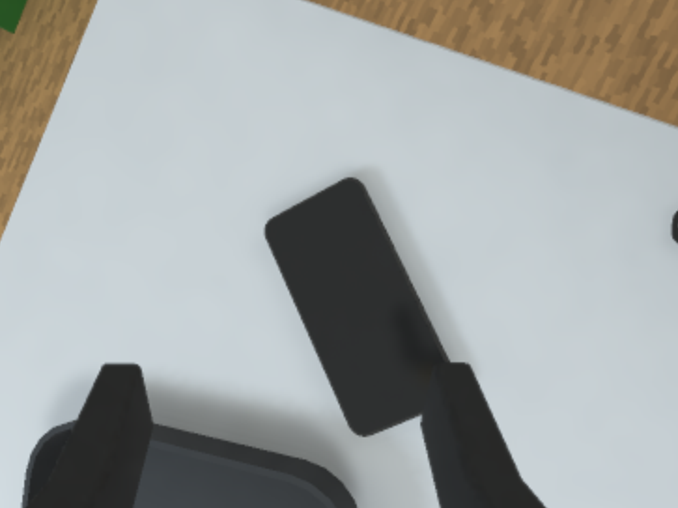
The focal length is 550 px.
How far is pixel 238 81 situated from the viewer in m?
0.36

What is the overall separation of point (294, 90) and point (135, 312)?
0.18 metres

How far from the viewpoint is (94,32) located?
1.274ft

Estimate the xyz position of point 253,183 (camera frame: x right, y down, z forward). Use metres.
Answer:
(-0.056, -0.045, 0.352)

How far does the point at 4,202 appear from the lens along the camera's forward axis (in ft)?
5.06

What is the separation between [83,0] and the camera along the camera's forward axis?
1.51 m

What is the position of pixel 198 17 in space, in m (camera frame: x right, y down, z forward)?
(-0.095, -0.158, 0.368)

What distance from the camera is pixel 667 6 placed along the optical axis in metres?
1.16

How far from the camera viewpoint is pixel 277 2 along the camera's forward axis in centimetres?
35.5

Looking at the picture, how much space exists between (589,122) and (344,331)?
0.17 m

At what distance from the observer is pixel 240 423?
13.60 inches

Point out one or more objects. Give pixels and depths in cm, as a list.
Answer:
- phone [357,305]: 32.3 cm

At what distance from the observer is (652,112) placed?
1158mm
